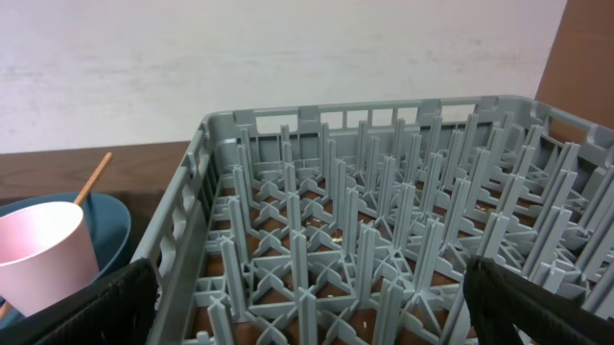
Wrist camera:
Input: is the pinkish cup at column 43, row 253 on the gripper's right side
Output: no
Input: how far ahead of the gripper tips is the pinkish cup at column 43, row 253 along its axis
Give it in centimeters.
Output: approx. 10.4 cm
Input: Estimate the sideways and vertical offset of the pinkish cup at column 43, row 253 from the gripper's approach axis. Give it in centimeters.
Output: left 18.8 cm, down 7.5 cm
